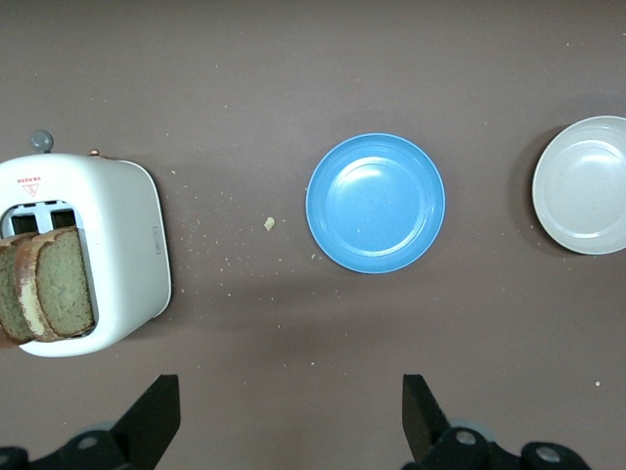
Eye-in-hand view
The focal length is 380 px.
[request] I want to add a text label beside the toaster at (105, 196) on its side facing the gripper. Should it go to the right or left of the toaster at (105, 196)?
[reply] right
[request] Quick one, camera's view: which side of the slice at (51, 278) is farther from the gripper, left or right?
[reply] left
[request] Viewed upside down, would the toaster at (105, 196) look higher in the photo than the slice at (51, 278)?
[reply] no
